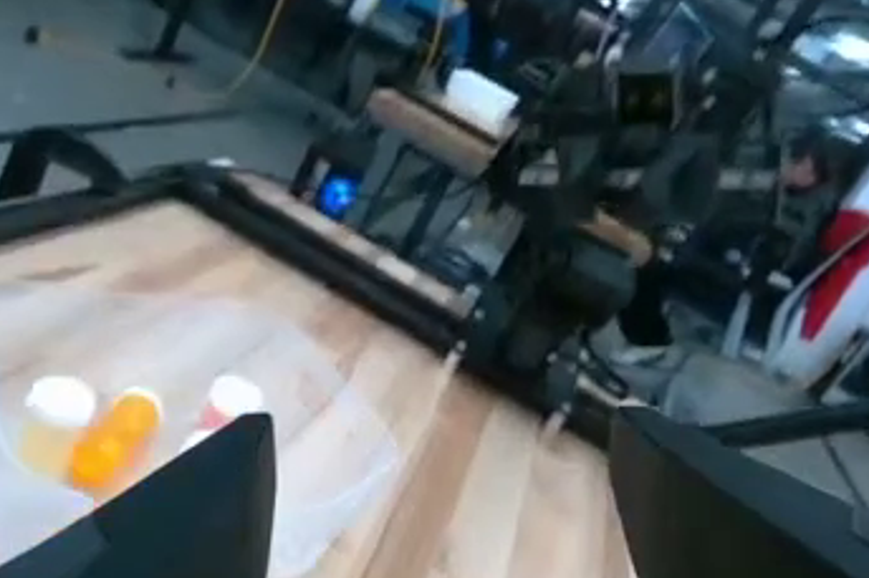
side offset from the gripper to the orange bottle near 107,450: 5 in left.
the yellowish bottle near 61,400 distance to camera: 14 in.
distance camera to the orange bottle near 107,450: 16 in.
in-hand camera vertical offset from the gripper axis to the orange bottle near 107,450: 6 in down.
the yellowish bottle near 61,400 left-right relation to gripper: Left.
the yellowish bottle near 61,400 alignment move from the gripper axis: 6 in left; 4 in down.
